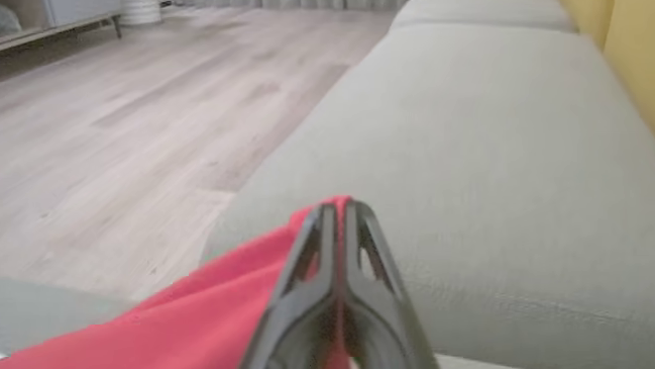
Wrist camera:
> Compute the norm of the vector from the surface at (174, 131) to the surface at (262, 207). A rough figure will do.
1187 mm.
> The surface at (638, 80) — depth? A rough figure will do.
960 mm.
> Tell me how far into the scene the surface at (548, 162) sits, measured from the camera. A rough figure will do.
612 mm.
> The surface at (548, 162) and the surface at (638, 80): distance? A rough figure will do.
517 mm.
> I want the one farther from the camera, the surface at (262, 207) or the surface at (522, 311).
The surface at (262, 207).
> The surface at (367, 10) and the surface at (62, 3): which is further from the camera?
The surface at (367, 10).
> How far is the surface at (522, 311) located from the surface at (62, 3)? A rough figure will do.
2662 mm.
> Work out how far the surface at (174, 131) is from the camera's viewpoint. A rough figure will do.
1658 mm.
